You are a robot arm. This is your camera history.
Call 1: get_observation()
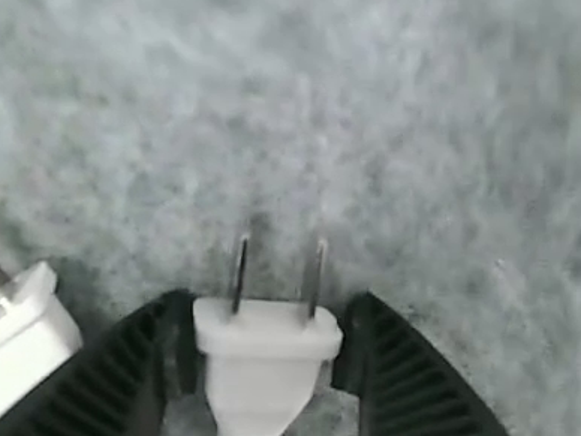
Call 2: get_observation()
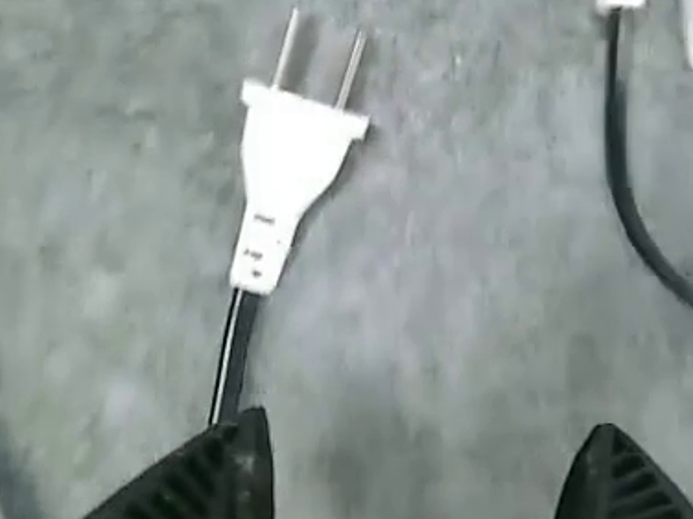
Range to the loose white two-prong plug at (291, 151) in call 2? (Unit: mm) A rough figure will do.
Maybe 170 millimetres.
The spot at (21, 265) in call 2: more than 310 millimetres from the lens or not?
nope
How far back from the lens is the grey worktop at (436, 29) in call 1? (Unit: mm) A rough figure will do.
Looks like 114 millimetres.
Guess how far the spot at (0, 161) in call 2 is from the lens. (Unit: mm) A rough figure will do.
About 162 millimetres from the camera.
